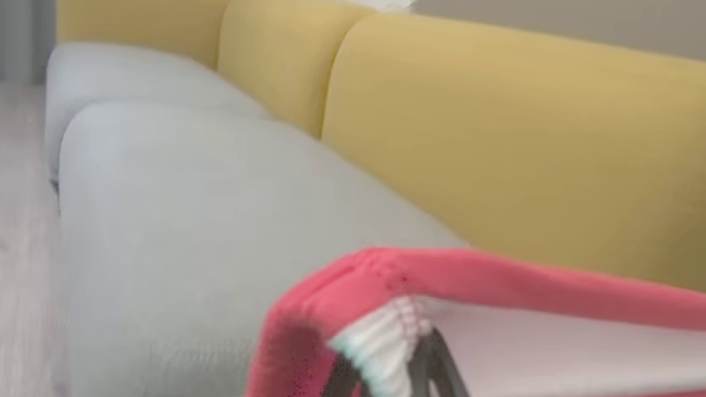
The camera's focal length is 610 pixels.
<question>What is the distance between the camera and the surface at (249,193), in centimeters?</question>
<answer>90.2 cm</answer>
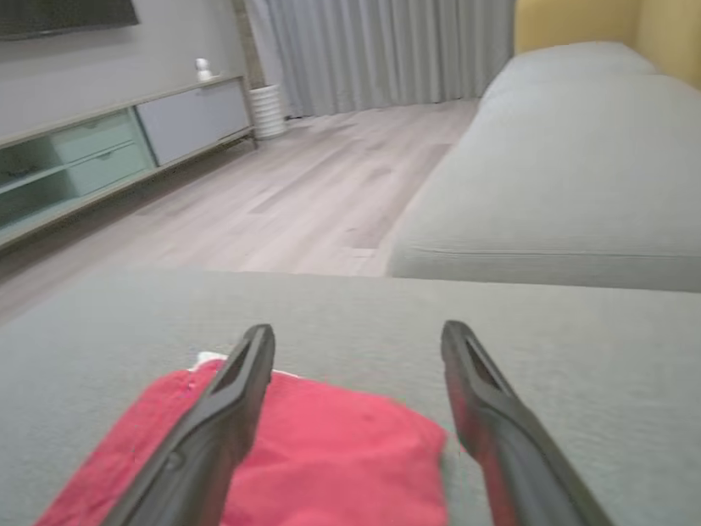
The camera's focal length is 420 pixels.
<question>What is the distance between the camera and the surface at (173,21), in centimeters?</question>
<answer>280.4 cm</answer>
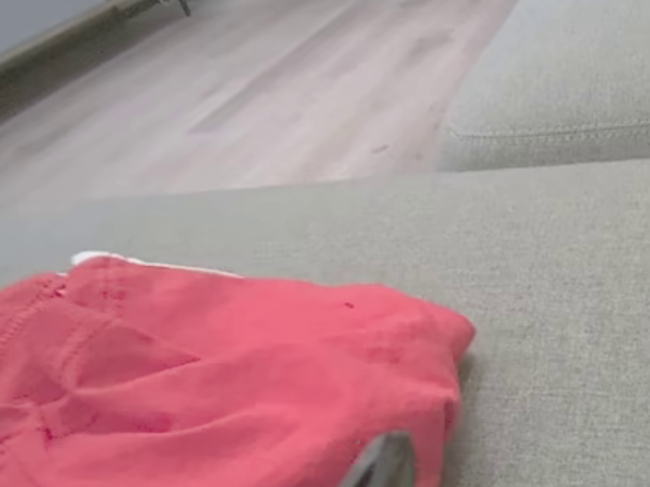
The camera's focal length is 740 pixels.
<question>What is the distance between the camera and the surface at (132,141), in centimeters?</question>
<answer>206.7 cm</answer>
